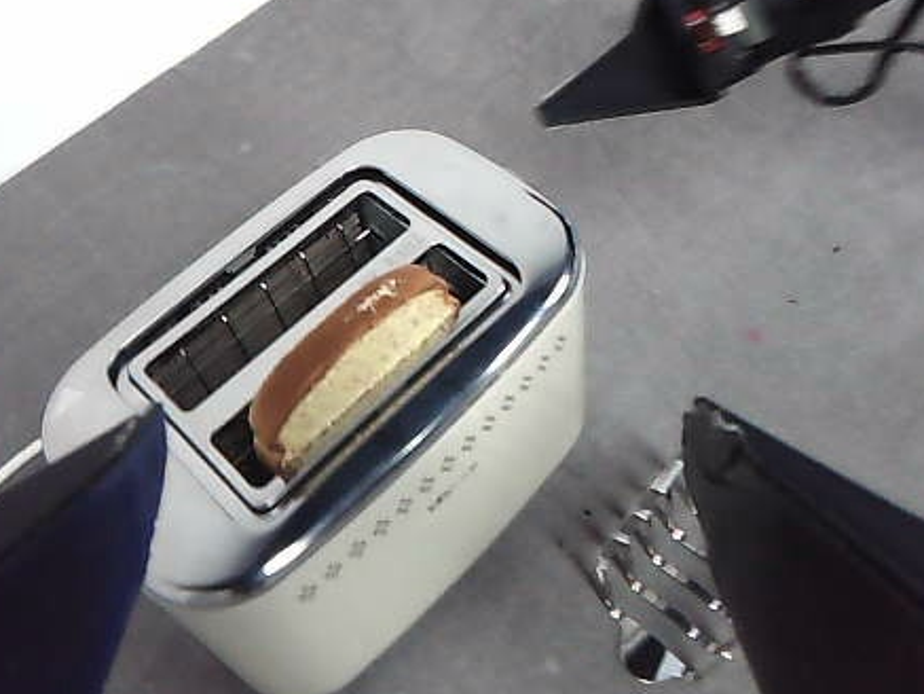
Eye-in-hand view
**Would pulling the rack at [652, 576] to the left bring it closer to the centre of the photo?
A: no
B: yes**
B

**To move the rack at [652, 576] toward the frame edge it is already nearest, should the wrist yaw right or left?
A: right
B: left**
B

